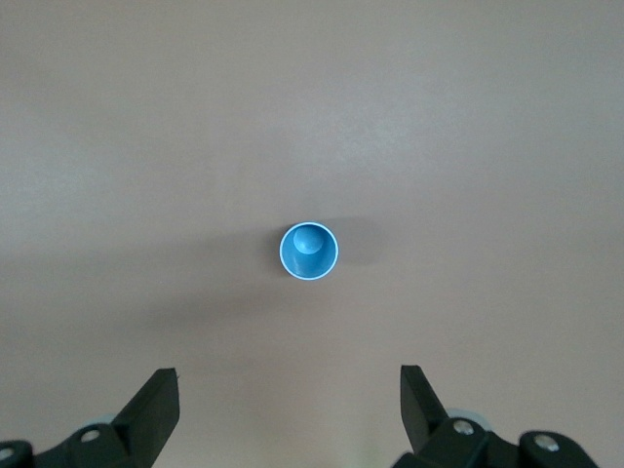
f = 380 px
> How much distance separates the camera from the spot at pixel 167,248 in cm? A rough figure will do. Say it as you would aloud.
sixty centimetres
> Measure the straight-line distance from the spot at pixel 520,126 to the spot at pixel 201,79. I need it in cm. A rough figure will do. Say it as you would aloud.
forty-nine centimetres
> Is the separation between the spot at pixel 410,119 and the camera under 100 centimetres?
yes
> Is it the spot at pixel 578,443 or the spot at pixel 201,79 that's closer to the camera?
the spot at pixel 201,79
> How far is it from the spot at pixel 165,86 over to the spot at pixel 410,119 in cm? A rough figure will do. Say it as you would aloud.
thirty-seven centimetres
